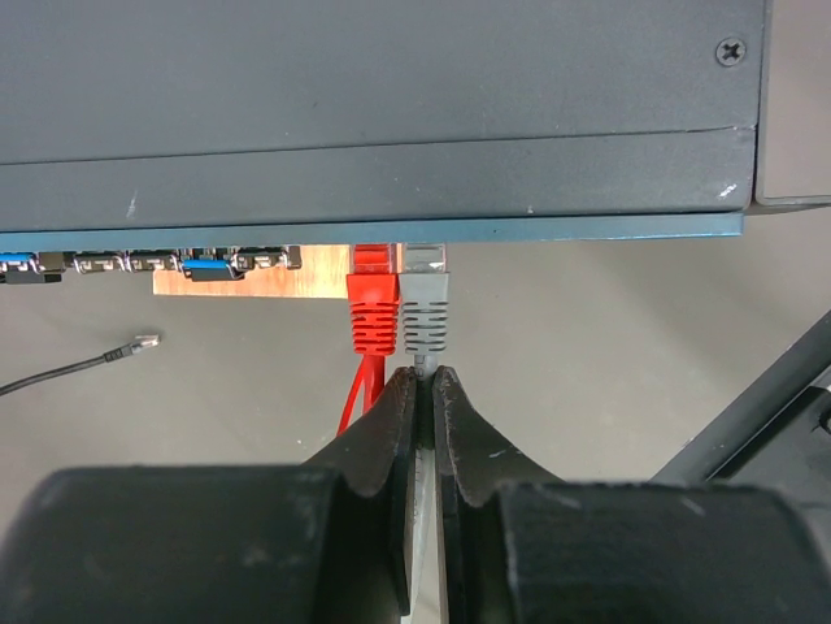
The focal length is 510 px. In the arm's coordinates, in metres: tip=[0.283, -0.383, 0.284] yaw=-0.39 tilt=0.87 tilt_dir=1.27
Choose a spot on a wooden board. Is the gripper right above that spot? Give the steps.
Wooden board: pixel (321, 278)
Where the gripper would land: (465, 334)
Error right in the picture ≈ -0.115 m
Error up in the picture ≈ 0.046 m
Picture right, in the arm's axes = (cos(yaw), sin(yaw)) = (cos(-0.39), sin(-0.39)) = (0.925, -0.380)
Picture up, in the arm's axes = (-sin(yaw), cos(yaw)) = (0.380, 0.925)
Move = error right · picture right + error up · picture up = -0.115 · (0.925, -0.380) + 0.046 · (0.380, 0.925) = (-0.089, 0.086) m
Goal = tip + move = (0.283, -0.383) + (-0.089, 0.086) = (0.194, -0.297) m
Length of the move = √((-0.089)² + 0.086²) = 0.124 m
Lined up (within 0.02 m)? 0.124 ≥ 0.02, so no
